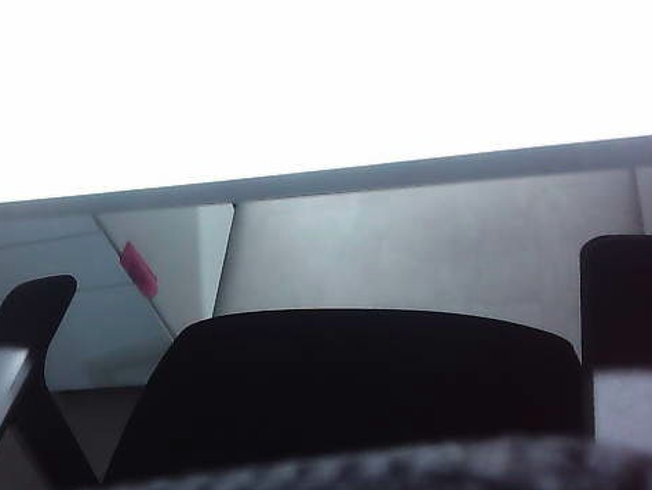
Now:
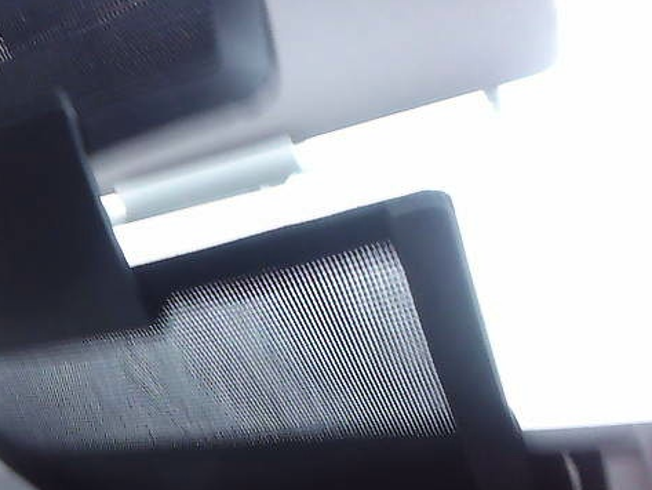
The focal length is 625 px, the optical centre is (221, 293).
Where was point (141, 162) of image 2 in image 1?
out of view
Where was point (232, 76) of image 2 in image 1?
out of view
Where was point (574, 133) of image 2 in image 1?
out of view
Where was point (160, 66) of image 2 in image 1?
out of view
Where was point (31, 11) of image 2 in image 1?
out of view
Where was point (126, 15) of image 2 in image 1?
out of view
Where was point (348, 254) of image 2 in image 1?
out of view
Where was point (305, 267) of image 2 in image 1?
out of view
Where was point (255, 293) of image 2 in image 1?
out of view
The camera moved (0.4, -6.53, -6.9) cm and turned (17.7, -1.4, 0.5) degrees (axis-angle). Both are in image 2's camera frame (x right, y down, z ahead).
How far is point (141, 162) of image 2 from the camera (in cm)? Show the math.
Match in image 1: out of view, so can't triangulate
Depth ~ 115.5 cm
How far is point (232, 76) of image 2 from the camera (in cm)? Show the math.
Match in image 1: out of view, so can't triangulate
Depth ~ 33.5 cm
